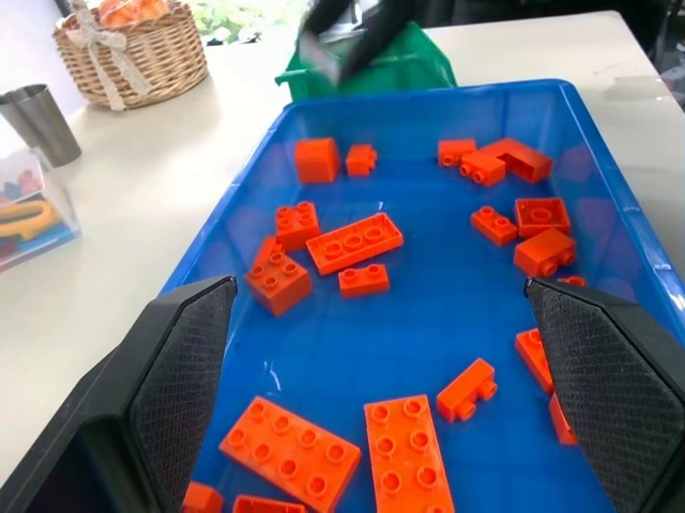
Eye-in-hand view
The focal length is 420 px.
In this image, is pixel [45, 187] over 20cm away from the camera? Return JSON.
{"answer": true}
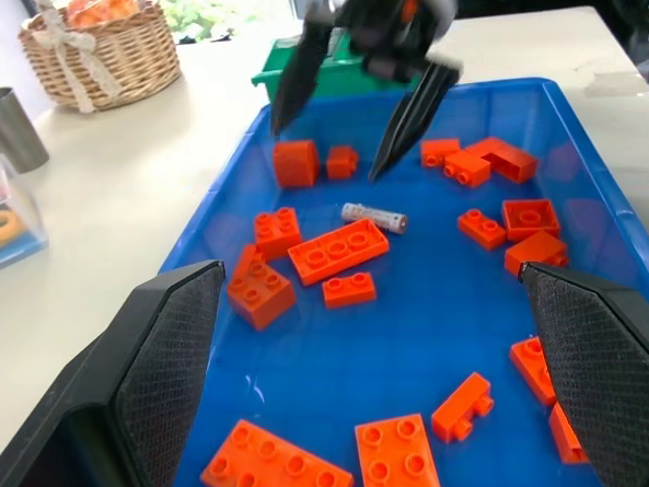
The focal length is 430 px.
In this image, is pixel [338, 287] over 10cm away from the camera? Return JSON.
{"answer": true}
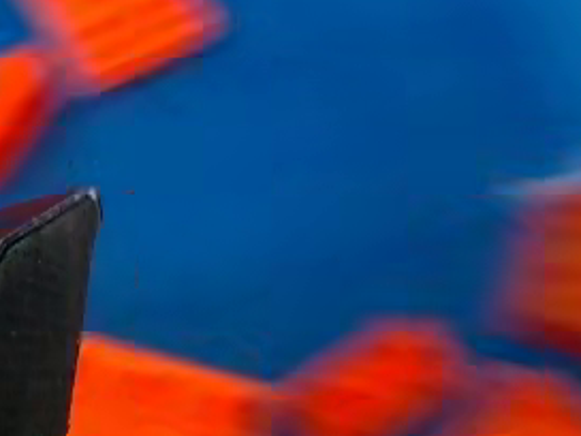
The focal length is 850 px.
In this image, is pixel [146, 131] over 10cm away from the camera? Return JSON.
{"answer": true}
